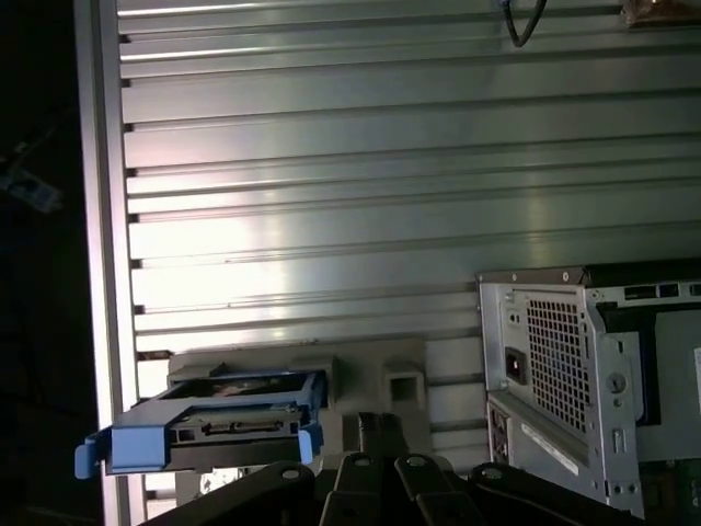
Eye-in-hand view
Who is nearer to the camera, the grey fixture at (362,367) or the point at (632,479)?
the point at (632,479)
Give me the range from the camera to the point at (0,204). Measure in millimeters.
roughly 1180 mm
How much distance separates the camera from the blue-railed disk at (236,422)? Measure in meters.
roughly 0.222 m
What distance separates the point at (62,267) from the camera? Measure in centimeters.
roughly 118.5 cm
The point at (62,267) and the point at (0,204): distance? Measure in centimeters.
roughly 24.4 cm
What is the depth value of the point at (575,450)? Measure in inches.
roughly 9.2 in
